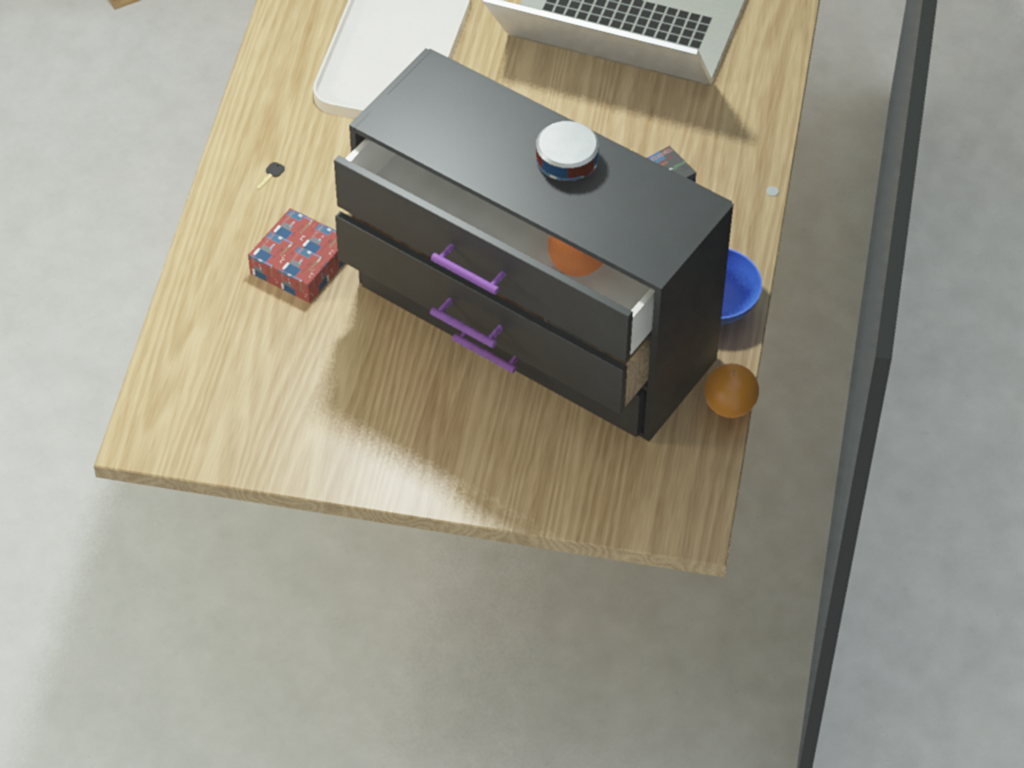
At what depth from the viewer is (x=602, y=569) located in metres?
4.389

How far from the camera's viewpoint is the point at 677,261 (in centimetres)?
349.9

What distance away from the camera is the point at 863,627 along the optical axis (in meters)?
4.323

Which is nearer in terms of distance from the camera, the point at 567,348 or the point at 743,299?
the point at 567,348

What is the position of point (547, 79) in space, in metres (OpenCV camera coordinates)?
(0.056, -0.480, 4.169)

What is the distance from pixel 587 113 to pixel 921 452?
89.6 cm

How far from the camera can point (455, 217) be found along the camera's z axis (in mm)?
3560

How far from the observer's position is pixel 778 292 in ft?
15.589

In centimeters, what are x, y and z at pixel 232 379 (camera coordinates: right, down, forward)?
(-40.2, -0.6, 380.5)

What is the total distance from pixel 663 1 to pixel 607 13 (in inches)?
3.75

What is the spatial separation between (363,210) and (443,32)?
0.654m

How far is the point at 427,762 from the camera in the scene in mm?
4167

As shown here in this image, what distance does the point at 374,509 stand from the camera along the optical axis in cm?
366.9

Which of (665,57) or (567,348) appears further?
(665,57)

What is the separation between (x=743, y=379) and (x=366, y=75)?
0.859m

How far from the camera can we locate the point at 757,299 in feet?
12.590

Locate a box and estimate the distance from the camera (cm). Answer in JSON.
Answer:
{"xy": [296, 255], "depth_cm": 388.9}

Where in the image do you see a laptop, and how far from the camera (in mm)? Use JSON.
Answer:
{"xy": [634, 16], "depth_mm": 4237}
